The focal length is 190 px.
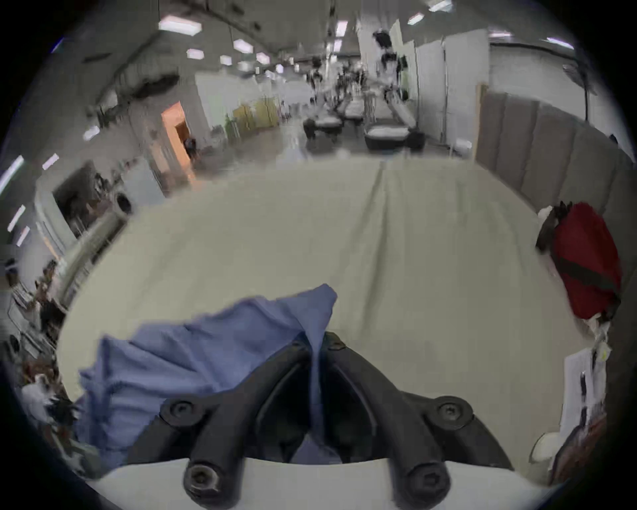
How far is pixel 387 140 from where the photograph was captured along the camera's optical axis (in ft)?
5.698

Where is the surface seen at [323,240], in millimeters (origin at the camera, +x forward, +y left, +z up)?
(353, -9, 27)

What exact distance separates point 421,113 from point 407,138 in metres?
1.844

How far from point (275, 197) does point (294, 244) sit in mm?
238

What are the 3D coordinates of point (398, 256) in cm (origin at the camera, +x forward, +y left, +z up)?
(29.8, -13.4, -0.2)

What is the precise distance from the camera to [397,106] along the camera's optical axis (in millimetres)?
1540

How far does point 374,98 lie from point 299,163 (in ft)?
10.105

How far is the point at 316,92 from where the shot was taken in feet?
8.130

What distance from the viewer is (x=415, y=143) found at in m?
1.677

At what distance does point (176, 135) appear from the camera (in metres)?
4.723

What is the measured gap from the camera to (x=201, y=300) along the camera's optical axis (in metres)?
0.296

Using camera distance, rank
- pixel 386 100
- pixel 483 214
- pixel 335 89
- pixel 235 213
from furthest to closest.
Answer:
pixel 335 89, pixel 386 100, pixel 235 213, pixel 483 214

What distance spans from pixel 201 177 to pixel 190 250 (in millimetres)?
3925

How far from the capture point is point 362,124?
11.808 ft

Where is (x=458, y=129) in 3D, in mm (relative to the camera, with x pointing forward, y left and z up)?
(1708, -1897, 1714)

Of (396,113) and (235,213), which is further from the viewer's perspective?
(396,113)

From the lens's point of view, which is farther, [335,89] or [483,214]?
[335,89]

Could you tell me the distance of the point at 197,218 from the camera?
1.779 feet

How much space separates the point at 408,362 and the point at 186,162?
8.165m

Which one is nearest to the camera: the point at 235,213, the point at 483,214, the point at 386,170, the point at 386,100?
the point at 483,214

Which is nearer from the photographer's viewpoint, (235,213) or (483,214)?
(483,214)

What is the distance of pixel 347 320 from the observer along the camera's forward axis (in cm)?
23.8

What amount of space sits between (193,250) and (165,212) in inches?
21.62
